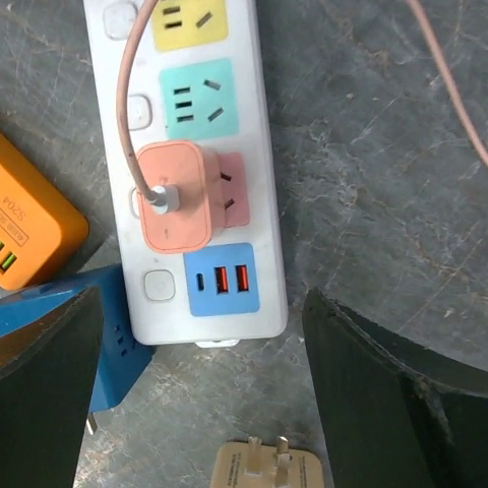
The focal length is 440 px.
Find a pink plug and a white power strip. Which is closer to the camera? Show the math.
Pink plug: at (178, 165), depth: about 16.5 cm
White power strip: at (207, 295), depth: about 21.3 cm
Compare the depths: 16.5 < 21.3
Closer to the camera: pink plug
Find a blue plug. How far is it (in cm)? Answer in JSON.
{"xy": [4, 315], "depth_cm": 19.9}
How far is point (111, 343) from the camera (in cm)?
20.6
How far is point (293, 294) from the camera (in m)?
0.237
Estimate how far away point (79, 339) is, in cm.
12.0
